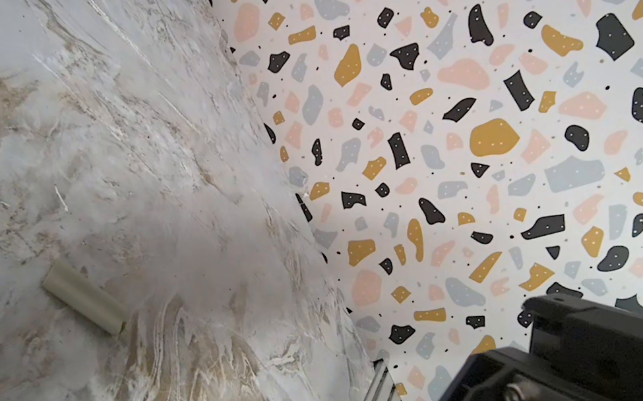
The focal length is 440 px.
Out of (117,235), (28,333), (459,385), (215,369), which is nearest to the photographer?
(459,385)

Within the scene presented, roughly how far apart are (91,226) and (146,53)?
25.8cm

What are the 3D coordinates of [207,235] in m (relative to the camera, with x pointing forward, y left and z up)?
(0.436, 0.117, -0.034)

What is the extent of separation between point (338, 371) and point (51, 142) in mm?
439

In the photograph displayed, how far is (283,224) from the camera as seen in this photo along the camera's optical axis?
63.8 centimetres

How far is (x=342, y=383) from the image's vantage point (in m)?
0.577

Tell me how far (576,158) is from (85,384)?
72.4 centimetres

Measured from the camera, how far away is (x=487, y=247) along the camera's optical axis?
756 mm

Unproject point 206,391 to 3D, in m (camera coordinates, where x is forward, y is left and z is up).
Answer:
(0.328, 0.091, -0.142)

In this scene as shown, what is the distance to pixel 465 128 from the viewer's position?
763 millimetres

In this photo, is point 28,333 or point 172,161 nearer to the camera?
point 28,333

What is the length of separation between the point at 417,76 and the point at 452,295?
338 mm

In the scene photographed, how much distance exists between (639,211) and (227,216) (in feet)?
1.949

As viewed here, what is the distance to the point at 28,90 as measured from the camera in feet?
0.988

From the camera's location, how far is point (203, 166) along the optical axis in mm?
492

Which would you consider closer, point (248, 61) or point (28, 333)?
point (28, 333)

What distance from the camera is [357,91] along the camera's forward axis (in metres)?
0.797

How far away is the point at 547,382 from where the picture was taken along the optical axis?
0.137 meters

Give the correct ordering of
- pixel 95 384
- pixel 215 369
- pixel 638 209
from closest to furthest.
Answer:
pixel 95 384, pixel 215 369, pixel 638 209

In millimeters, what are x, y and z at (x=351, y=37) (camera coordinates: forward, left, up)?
(796, -41, 248)

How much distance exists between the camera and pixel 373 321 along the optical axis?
31.06 inches

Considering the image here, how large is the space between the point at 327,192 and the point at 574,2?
42.6 centimetres
